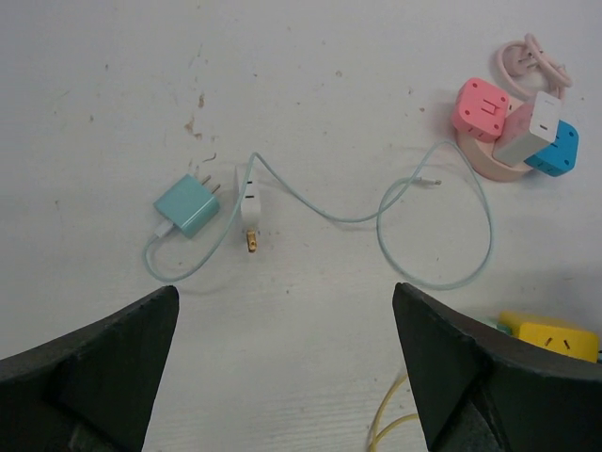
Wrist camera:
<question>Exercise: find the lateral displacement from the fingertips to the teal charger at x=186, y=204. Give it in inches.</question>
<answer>left by 3.8 in</answer>
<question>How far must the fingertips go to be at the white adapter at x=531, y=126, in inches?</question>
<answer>12.8 in</answer>
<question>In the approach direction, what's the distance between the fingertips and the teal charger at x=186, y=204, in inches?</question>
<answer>5.9 in</answer>
